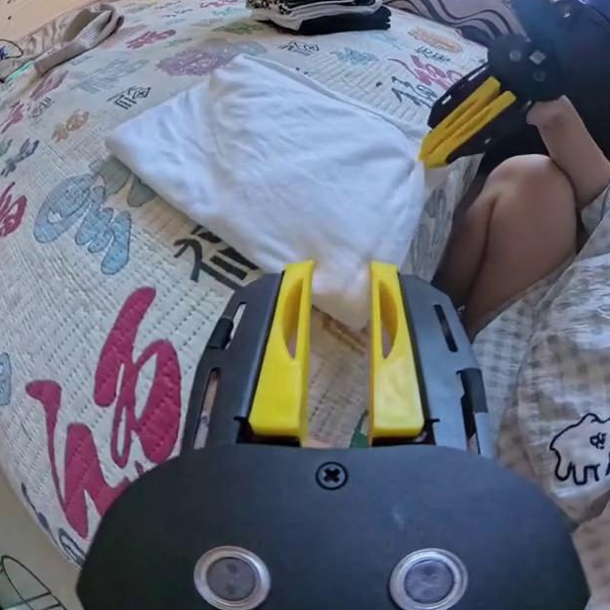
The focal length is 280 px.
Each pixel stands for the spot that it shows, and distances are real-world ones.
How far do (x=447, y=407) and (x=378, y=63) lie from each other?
0.60 metres

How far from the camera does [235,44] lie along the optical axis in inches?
14.98

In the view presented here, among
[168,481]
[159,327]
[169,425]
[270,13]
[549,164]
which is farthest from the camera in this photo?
[270,13]

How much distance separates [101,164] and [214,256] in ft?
0.72

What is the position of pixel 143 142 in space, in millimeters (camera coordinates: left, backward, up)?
(184, -242, 167)

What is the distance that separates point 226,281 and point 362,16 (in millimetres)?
769

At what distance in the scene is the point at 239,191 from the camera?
21.7 centimetres

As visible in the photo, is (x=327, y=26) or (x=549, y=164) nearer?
(x=549, y=164)

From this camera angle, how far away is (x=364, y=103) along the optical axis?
0.33 metres

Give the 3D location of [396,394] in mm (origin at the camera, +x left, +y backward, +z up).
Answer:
(-24, -70, -25)

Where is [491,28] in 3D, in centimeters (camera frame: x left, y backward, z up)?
(-74.9, -57.8, 112.4)

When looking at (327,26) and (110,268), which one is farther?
(327,26)

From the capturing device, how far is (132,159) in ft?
0.78

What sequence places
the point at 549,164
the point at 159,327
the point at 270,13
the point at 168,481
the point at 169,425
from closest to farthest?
the point at 168,481
the point at 169,425
the point at 159,327
the point at 549,164
the point at 270,13

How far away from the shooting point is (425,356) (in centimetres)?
7.8

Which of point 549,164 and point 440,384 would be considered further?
point 549,164

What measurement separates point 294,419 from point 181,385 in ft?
0.43

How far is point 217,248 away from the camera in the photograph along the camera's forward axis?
22.3 cm

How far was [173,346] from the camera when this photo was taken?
0.601 feet

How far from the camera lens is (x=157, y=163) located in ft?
0.77

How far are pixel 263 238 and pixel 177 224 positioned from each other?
92 mm

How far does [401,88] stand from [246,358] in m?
0.50

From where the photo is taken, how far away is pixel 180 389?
16.9 centimetres
